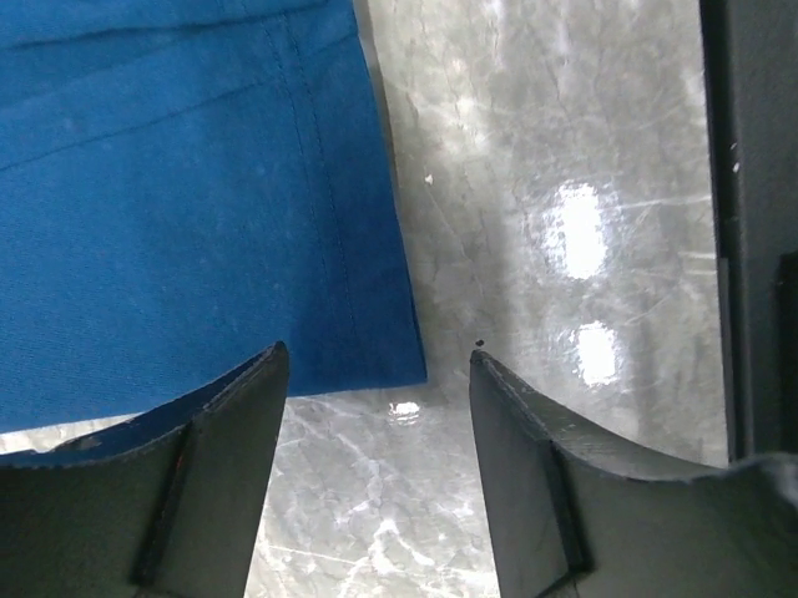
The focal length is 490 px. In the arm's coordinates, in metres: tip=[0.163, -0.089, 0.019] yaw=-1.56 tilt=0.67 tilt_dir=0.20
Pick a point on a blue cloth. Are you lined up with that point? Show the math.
Blue cloth: pixel (197, 214)
Where the gripper would land if it went straight down: (386, 345)
Offset right in the picture ≈ -0.062 m
Offset up in the picture ≈ 0.042 m
Picture right, in the arm's axes = (cos(yaw), sin(yaw)) = (cos(-1.56), sin(-1.56)) = (0.011, -1.000)
Picture up, in the arm's axes = (-sin(yaw), cos(yaw)) = (1.000, 0.011)
Move = offset right × picture right + offset up × picture up = -0.062 × (0.011, -1.000) + 0.042 × (1.000, 0.011) = (0.041, 0.062) m
Goal = tip + move = (0.163, -0.089) + (0.041, 0.062) = (0.204, -0.027) m
Length of the move = √(0.041² + 0.062²) = 0.074 m
Lined up (within 0.02 m)? 0.074 ≥ 0.02, so no
